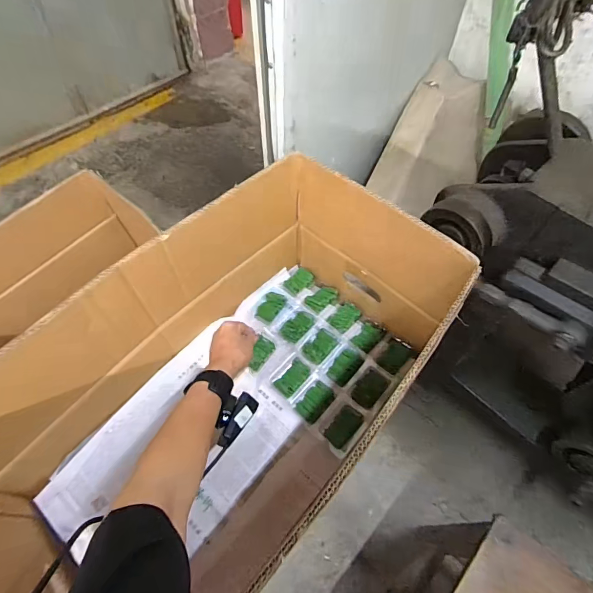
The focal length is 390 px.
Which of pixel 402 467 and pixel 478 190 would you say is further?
pixel 402 467

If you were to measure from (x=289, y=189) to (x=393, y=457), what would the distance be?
786 mm

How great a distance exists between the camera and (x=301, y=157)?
581mm

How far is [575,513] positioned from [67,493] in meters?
1.144

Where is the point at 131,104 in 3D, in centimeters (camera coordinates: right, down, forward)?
(-81.7, -95.0, 191.7)

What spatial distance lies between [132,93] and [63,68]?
12.09 inches

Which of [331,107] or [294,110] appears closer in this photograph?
[294,110]

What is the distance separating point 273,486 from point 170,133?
5.780 feet

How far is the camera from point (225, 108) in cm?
204.6

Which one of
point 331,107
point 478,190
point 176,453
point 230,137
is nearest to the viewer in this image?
point 176,453

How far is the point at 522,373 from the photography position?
116.0 cm

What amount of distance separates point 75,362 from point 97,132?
175.9 cm

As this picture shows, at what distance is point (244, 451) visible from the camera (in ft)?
2.002

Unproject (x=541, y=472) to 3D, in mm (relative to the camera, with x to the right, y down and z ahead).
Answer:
(577, 414, 911)

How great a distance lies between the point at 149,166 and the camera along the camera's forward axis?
175.3cm

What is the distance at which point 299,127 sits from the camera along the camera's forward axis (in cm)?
80.7

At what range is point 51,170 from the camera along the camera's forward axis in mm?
1726

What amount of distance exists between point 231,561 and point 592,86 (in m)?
1.281

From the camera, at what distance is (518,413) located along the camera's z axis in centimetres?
115.0

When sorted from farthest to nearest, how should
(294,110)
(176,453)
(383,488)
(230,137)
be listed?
(230,137) → (383,488) → (294,110) → (176,453)

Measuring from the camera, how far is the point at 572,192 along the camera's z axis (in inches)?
23.18

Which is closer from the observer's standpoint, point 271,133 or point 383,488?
point 271,133

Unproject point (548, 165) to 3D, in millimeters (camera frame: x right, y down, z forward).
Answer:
(404, -210, 620)
